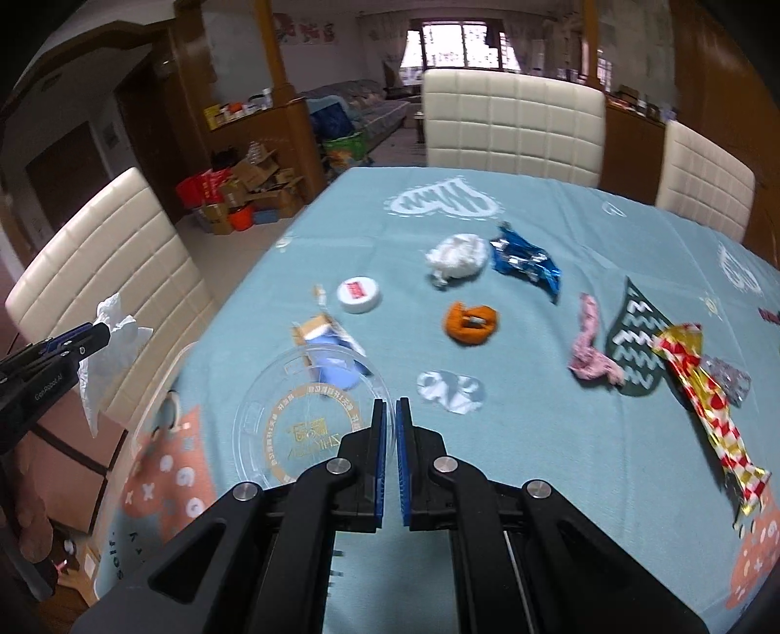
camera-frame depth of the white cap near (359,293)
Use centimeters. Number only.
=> 27.5
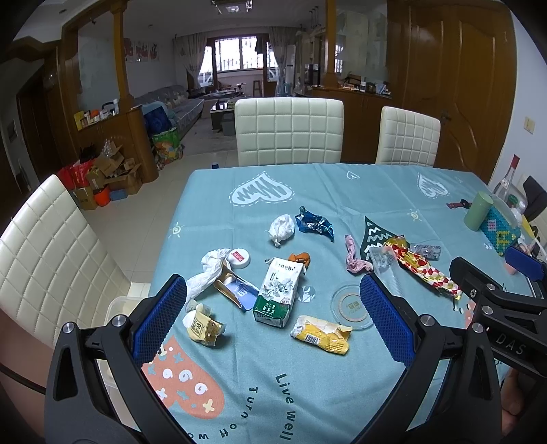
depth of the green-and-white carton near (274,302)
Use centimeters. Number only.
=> 28.3
